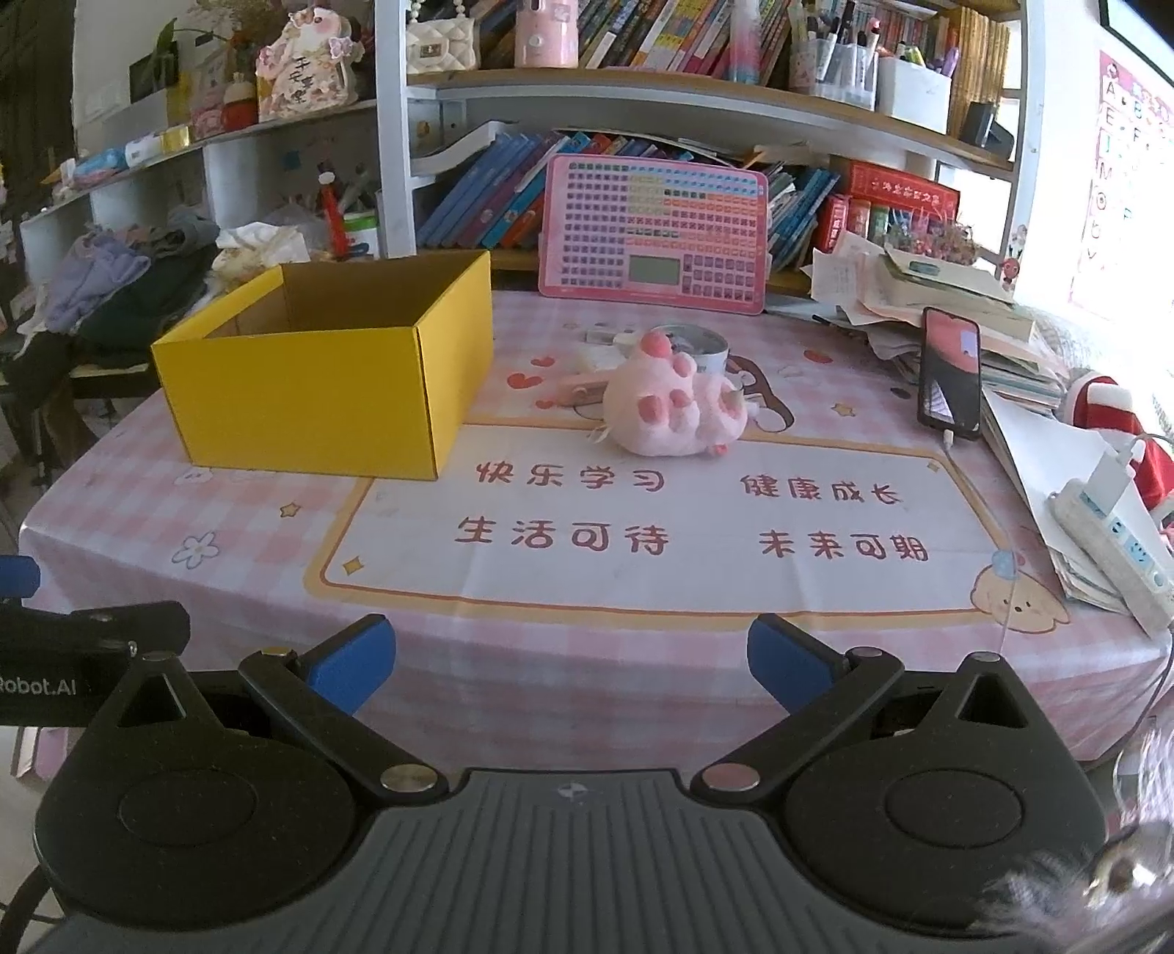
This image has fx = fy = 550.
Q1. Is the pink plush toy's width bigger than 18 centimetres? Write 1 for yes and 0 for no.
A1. 0

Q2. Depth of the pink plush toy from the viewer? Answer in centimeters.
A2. roughly 37.5 centimetres

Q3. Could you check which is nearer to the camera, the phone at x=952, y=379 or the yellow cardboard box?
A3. the yellow cardboard box

